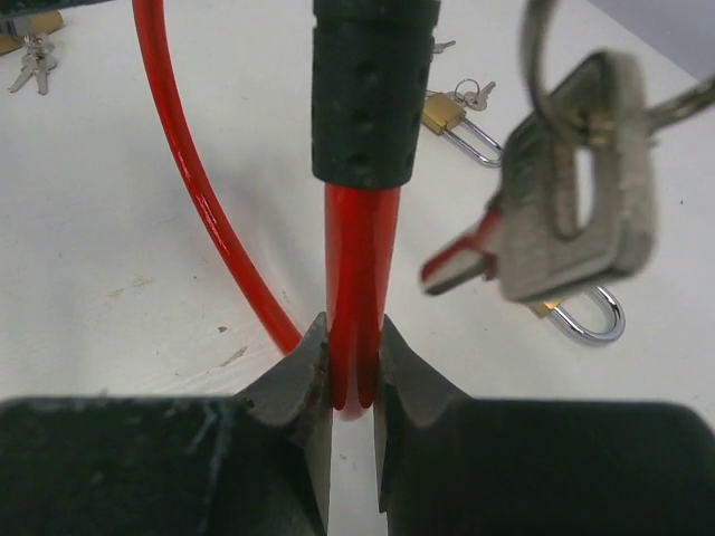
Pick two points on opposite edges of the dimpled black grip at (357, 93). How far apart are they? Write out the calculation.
Actual size ≈ 2.0 cm
Edge pixels: (313, 92), (423, 95)
Size in pixels = √((423 - 313)² + (95 - 92)²) = 110 px
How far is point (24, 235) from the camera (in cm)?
23.7
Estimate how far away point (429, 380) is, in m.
0.09
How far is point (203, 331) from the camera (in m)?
0.22
